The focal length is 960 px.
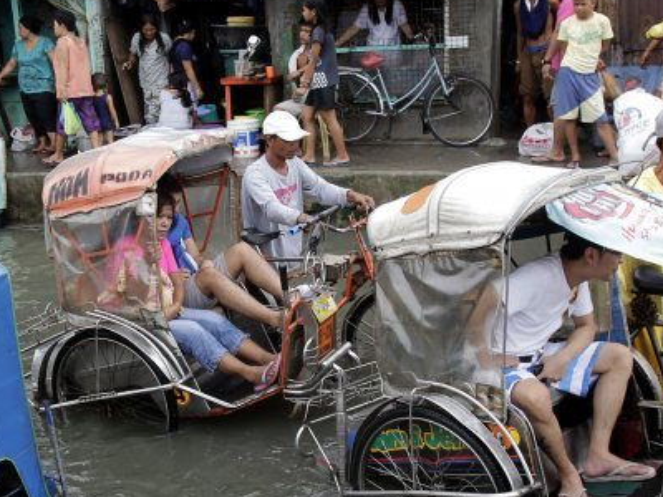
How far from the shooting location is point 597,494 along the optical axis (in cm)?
437

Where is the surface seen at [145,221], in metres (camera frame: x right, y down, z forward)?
(-1.08, -0.16, 5.50)

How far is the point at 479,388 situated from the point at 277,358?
1.85 m

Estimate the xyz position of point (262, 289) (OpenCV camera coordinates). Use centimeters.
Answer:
(-45, 26, 623)

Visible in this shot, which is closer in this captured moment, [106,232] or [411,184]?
[106,232]

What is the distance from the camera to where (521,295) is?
4.27m

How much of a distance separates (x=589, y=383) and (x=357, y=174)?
20.2ft

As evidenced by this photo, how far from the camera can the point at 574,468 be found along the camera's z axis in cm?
423

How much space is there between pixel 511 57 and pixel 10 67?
23.1 feet

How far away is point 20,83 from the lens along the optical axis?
12.6 meters

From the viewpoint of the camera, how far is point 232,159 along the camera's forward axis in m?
6.82

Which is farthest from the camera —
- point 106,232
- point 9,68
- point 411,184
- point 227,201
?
point 9,68

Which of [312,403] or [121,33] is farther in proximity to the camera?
[121,33]

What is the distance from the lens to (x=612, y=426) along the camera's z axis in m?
4.40

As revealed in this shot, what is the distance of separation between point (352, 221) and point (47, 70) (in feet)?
24.4

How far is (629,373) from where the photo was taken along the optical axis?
4288mm

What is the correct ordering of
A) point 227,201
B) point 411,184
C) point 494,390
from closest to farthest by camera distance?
1. point 494,390
2. point 227,201
3. point 411,184

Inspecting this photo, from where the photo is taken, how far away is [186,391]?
5542 mm

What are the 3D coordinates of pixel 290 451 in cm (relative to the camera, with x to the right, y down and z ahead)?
(-24, 118, 564)

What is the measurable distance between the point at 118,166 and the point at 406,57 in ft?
22.5

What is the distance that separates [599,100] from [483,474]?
20.8 ft

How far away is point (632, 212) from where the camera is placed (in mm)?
4020

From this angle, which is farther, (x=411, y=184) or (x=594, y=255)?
(x=411, y=184)
